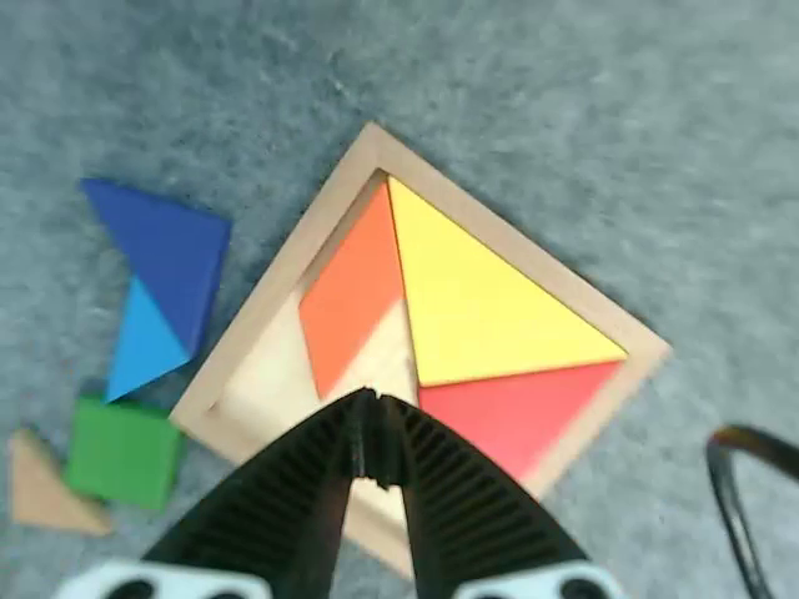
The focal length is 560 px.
### 9 cm wide hole, the green square pass or not
[1] No
[2] Yes
[2] Yes

### Estimate, in the real 3D scene, the distance from the green square near (122, 453) to the light blue triangle near (144, 338).
[1] 2.6 cm
[2] 1.6 cm
[3] 7.1 cm
[4] 4.3 cm
[4] 4.3 cm

### Where along the depth axis is the light blue triangle near (144, 338), counting from the camera?
[1] 8.9 cm
[2] 18.9 cm
[2] 18.9 cm

